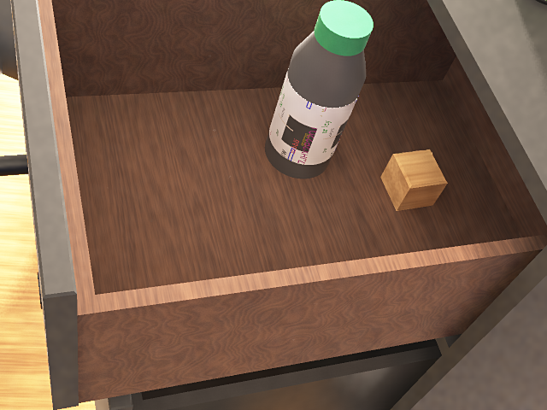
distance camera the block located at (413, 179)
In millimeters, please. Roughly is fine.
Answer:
459 mm
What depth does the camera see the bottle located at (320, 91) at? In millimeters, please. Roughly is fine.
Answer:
413 mm
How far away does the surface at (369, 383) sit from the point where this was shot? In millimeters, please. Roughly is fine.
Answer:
472 mm
